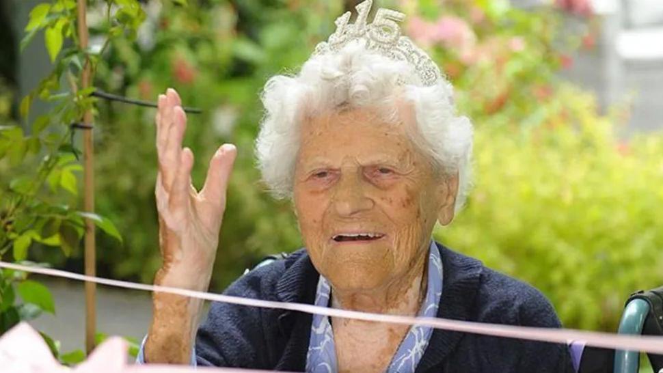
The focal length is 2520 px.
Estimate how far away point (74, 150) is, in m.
4.825
